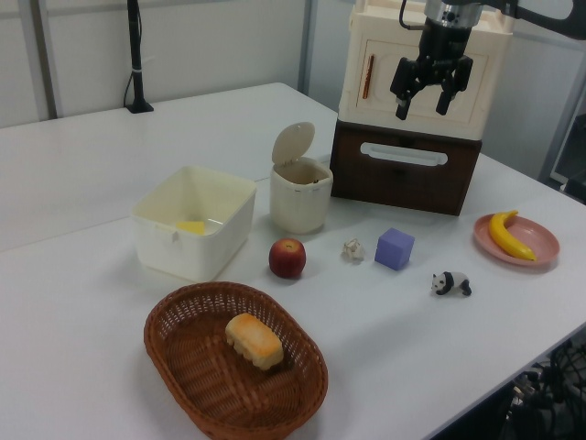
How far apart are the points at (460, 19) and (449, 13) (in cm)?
2.0
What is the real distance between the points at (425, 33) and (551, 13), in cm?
28.5
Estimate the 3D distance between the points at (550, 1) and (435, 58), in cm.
27.6
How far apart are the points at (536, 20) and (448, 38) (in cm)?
23.4
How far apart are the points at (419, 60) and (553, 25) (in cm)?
29.8
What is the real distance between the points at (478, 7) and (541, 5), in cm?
22.4
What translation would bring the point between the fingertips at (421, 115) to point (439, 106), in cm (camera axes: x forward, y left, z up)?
1.9, -3.6, 1.9
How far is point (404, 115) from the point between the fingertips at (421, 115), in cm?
5.0
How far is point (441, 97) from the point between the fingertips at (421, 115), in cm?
5.1
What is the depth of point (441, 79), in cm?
95.2
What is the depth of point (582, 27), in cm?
61.9
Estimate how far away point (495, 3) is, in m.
0.687
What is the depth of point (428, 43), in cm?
89.9
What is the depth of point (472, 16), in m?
0.857
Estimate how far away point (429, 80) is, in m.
0.932
